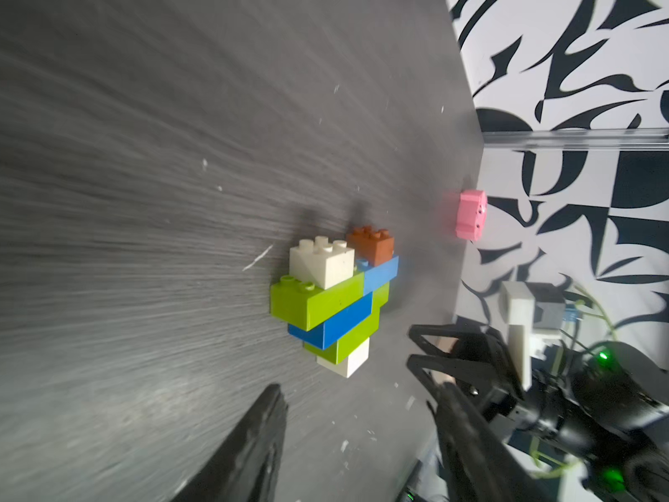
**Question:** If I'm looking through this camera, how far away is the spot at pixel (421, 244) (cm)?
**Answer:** 41.5 centimeters

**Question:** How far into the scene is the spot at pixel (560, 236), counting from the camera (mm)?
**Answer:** 659 millimeters

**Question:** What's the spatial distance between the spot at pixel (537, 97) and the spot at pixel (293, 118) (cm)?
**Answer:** 63.9 centimeters

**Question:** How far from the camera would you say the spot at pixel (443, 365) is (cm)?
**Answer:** 26.0 centimeters

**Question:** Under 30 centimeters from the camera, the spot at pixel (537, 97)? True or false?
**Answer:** false

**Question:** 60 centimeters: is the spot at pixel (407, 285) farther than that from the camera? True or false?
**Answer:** false

